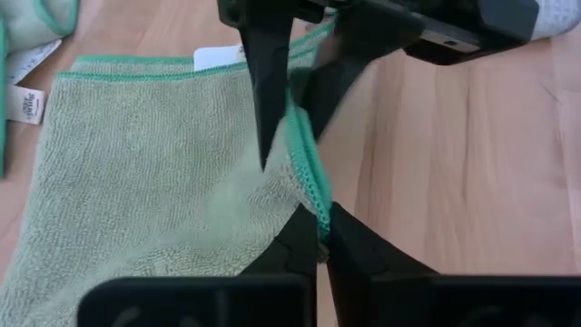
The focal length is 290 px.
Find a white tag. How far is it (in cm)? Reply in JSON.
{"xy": [24, 104], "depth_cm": 20.7}
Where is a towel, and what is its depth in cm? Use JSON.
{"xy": [156, 203], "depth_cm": 18.2}
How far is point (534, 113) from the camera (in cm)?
21.7
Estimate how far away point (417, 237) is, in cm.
18.3
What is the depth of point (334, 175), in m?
0.20
